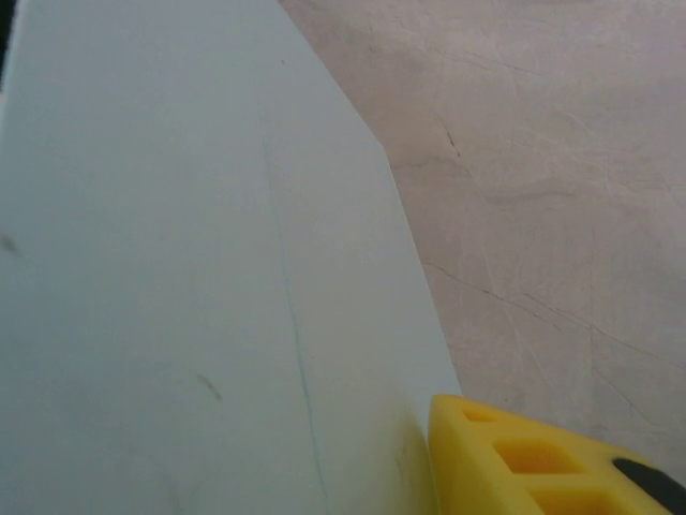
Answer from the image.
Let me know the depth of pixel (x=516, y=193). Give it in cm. 21 cm
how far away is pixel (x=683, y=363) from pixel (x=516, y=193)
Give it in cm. 10 cm
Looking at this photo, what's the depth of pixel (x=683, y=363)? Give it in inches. 6 in
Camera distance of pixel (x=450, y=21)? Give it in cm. 26 cm
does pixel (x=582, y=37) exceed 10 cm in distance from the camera Yes
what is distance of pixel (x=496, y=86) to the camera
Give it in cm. 24 cm
